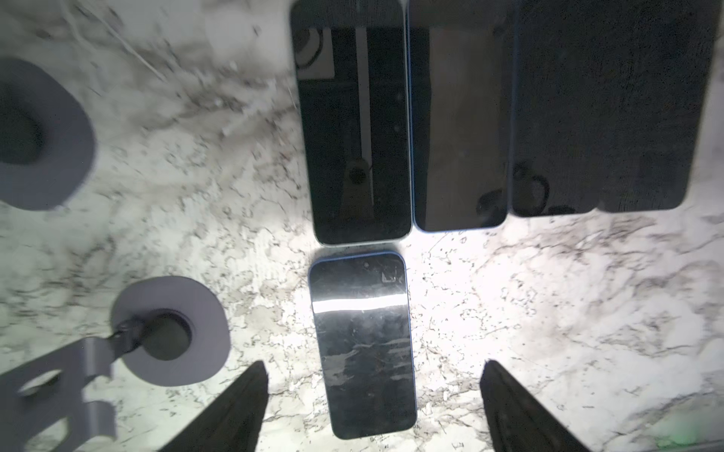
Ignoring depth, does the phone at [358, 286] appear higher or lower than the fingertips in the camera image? higher
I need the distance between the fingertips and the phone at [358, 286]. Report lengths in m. roughly 0.092 metres
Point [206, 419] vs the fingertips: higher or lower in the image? lower
